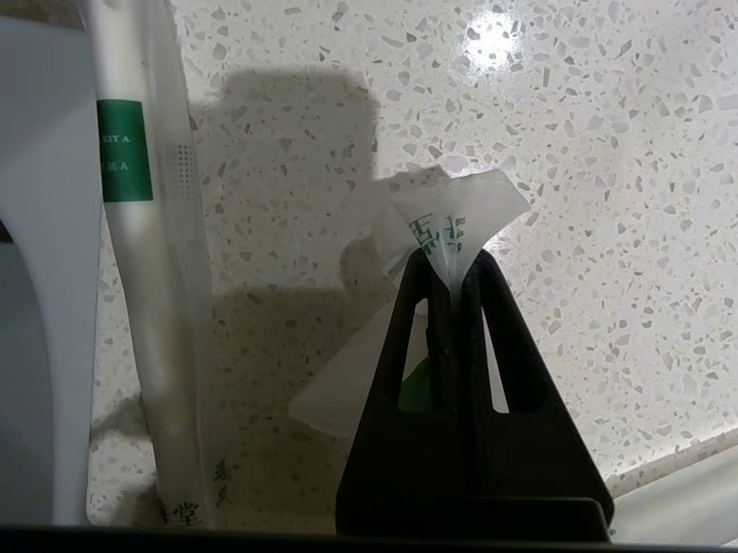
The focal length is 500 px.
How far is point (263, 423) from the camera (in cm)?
18.4
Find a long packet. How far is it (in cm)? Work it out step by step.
Location: (147, 307)
Edge pixels: (117, 267), (207, 255)
Apparent span = √((207 − 117)² + (267 − 255)²) = 91 px
Physical span ≈ 2.8 cm
Depth = focal length × physical span ÷ apparent span = 500 × 2.8 ÷ 91 = 15.4 cm
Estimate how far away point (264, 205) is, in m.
0.170
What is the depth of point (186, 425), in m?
0.165
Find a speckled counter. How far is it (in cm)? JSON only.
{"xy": [684, 230], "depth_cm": 18.0}
